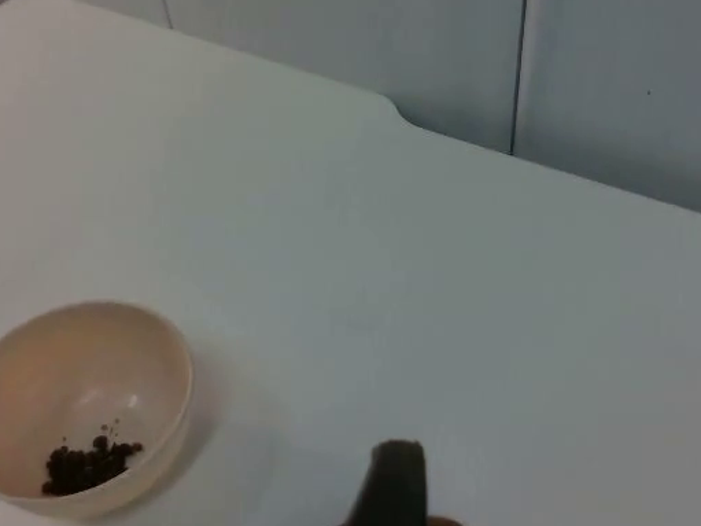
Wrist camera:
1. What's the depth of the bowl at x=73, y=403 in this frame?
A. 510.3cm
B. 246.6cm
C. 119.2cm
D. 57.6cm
D
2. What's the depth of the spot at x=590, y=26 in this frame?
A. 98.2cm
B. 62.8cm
B
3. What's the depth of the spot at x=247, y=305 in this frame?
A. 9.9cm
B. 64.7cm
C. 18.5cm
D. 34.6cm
B
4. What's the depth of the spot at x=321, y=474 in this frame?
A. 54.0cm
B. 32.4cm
A
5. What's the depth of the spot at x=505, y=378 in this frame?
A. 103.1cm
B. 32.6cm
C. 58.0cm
C
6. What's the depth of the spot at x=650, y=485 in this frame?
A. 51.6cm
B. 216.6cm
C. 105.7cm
A
